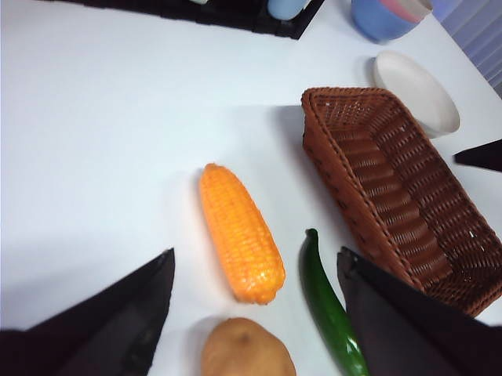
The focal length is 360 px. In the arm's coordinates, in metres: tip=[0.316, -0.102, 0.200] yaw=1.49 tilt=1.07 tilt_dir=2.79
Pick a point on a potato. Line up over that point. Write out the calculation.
Potato: at (247, 348)
Where the gripper would land: (152, 359)
Offset right in the image ~ 0.045 m
Offset up in the image ~ -0.002 m
Image right, in the arm's axes = (cos(yaw), sin(yaw)) = (cos(1.49), sin(1.49)) = (0.081, 0.997)
Image up, in the arm's axes = (-sin(yaw), cos(yaw)) = (-0.997, 0.081)
Move = offset right * image right + offset up * image up = 0.045 * (0.081, 0.997) + (-0.002) * (-0.997, 0.081) = (0.006, 0.045) m
New position = tip + move = (0.316, -0.102) + (0.006, 0.045) = (0.322, -0.057) m
Distance to move = sqrt(0.006**2 + 0.045**2) = 0.045 m
Lined up already (within 0.02 m)? 0.045 >= 0.02, so no
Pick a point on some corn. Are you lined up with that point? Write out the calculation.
Corn: at (239, 232)
Where the gripper would land: (152, 359)
Offset right in the image ~ 0.039 m
Offset up in the image ~ 0.082 m
Image right, in the arm's axes = (cos(yaw), sin(yaw)) = (cos(1.49), sin(1.49)) = (0.081, 0.997)
Image up, in the arm's axes = (-sin(yaw), cos(yaw)) = (-0.997, 0.081)
Move = offset right * image right + offset up * image up = 0.039 * (0.081, 0.997) + 0.082 * (-0.997, 0.081) = (-0.079, 0.046) m
New position = tip + move = (0.316, -0.102) + (-0.079, 0.046) = (0.237, -0.056) m
Distance to move = sqrt((-0.079)**2 + 0.046**2) = 0.091 m
Lined up (within 0.02 m)? 0.091 >= 0.02, so no
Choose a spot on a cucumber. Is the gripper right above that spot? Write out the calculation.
Cucumber: at (329, 306)
Where the gripper would land: (152, 359)
Offset right in the image ~ 0.138 m
Offset up in the image ~ 0.047 m
Image right, in the arm's axes = (cos(yaw), sin(yaw)) = (cos(1.49), sin(1.49)) = (0.081, 0.997)
Image up, in the arm's axes = (-sin(yaw), cos(yaw)) = (-0.997, 0.081)
Move = offset right * image right + offset up * image up = 0.138 * (0.081, 0.997) + 0.047 * (-0.997, 0.081) = (-0.036, 0.141) m
New position = tip + move = (0.316, -0.102) + (-0.036, 0.141) = (0.280, 0.039) m
Distance to move = sqrt((-0.036)**2 + 0.141**2) = 0.146 m
Lined up (within 0.02 m)? 0.146 >= 0.02, so no
